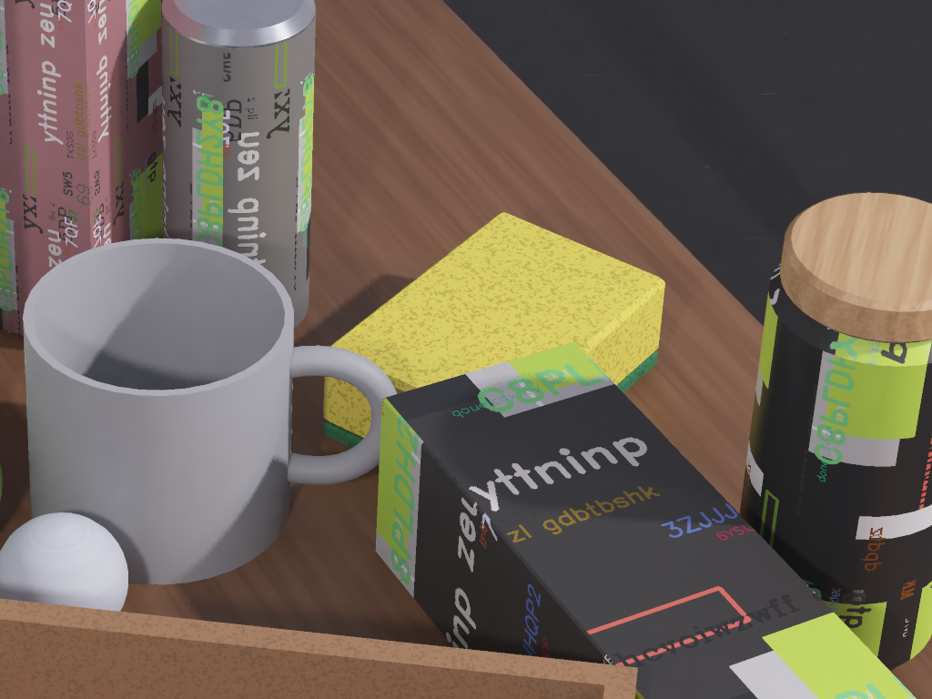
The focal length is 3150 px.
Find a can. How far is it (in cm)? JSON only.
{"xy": [241, 131], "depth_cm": 108.5}
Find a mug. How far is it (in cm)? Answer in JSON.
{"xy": [179, 447], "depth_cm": 100.5}
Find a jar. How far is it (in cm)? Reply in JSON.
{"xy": [851, 416], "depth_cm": 94.8}
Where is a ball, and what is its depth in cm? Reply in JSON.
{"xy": [64, 563], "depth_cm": 98.4}
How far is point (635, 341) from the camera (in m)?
1.125
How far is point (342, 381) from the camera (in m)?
1.086
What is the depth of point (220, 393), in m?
0.999
